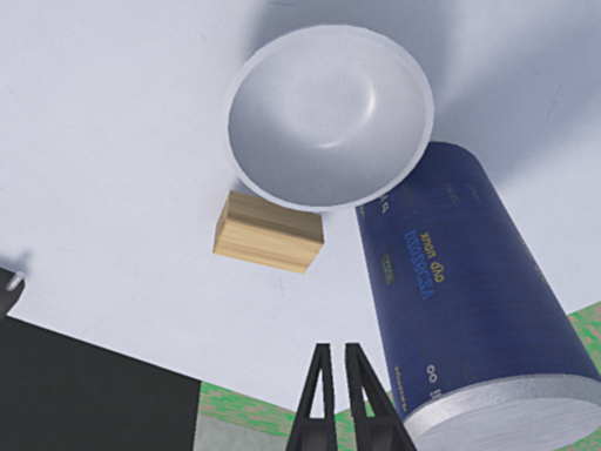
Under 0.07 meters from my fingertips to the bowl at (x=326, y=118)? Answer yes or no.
No
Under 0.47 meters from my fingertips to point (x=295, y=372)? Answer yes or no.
Yes
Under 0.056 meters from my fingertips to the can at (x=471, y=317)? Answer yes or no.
Yes
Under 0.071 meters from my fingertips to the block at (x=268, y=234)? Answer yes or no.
No
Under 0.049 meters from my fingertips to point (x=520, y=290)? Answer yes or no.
No
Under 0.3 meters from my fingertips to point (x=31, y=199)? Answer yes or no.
Yes
